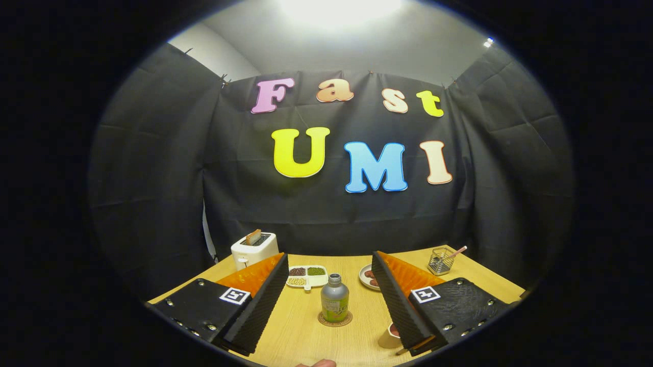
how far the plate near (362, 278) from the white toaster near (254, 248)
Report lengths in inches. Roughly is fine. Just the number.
15
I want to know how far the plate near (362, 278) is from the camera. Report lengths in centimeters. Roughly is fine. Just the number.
50
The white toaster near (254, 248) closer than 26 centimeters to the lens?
no
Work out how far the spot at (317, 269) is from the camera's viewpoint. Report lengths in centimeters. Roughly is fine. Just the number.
58
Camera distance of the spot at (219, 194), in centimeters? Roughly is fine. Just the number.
78
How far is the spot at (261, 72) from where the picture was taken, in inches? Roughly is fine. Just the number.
35
